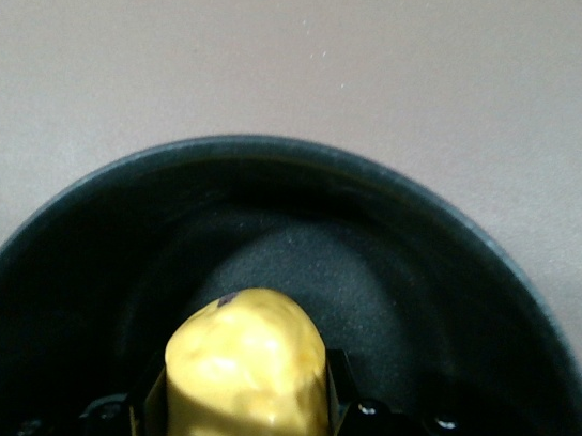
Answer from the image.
What is the distance between the camera and the bumpy yellow oval potato?
About 5.2 in.
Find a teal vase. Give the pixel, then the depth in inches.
Not in frame.
